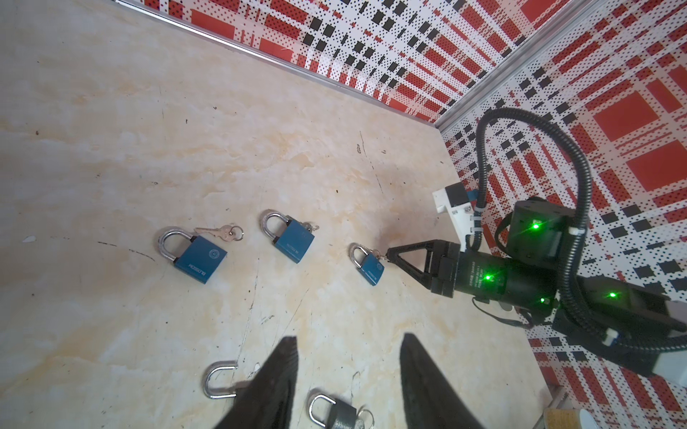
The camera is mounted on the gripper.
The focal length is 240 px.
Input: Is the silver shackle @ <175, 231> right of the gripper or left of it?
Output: left
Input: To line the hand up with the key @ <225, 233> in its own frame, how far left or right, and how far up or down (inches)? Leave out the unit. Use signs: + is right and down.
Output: (-5.7, 2.5)
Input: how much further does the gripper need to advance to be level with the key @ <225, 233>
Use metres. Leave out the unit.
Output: 0.190
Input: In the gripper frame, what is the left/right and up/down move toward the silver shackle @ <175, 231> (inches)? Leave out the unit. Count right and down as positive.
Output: (-7.3, 1.8)
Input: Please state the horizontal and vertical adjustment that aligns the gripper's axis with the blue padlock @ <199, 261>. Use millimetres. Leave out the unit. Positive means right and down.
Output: (-154, 69)
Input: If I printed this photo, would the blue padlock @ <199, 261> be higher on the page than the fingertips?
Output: yes
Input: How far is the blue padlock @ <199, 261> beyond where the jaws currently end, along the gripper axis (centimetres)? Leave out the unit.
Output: 14.5
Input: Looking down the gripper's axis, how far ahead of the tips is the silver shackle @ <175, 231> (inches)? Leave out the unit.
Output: 6.5
